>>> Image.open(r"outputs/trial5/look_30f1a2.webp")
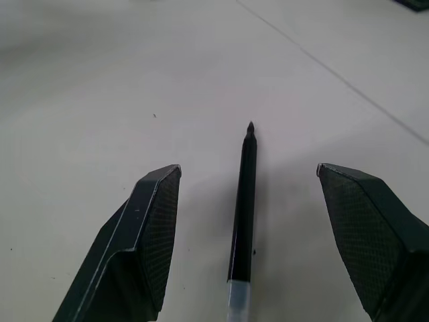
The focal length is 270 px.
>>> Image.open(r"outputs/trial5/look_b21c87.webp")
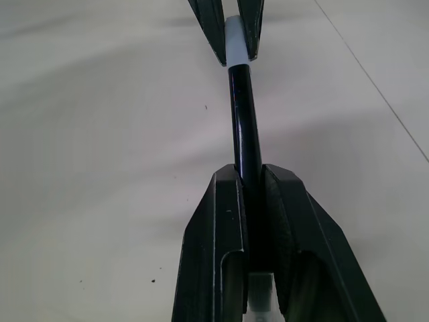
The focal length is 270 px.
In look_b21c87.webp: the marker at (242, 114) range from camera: 10 cm
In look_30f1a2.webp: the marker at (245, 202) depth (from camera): 13 cm
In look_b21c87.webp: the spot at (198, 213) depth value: 7 cm
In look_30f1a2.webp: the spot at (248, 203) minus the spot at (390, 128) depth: -5 cm
